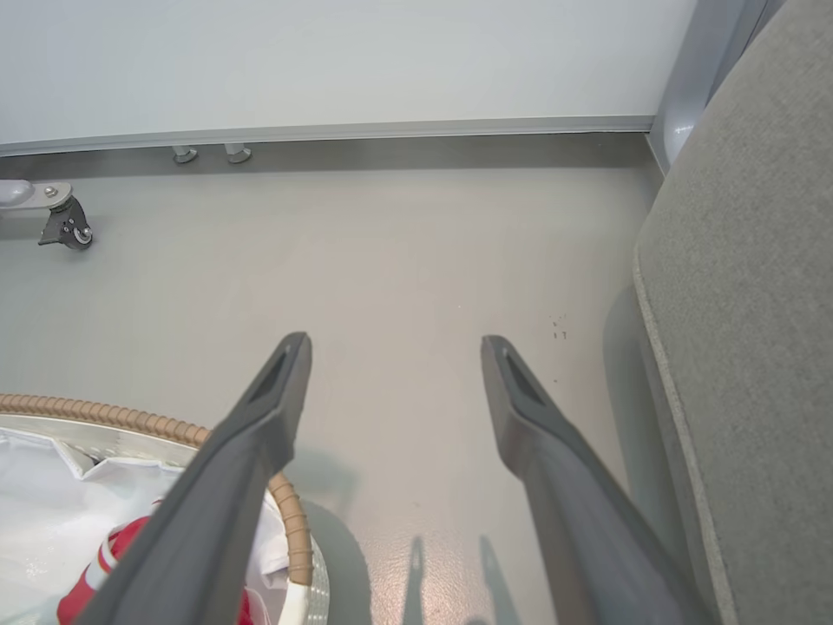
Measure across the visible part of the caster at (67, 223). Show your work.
Physical span ≈ 6.3 cm
Opposite edges: (65, 244), (71, 196)
Apparent span = √((71 - 65)² + (244 - 196)²) = 48 px
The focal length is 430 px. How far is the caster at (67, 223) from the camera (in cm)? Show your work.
Distance from the camera = focal length · physical span / apparent span = 430 · 6.3 / 48 = 56.4 cm
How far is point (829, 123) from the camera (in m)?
0.15
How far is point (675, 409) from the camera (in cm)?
23.8
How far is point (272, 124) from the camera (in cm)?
53.8
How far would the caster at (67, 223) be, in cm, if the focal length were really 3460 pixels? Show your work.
Distance from the camera = focal length · physical span / apparent span = 3460 · 6.3 / 48 = 454.1 cm
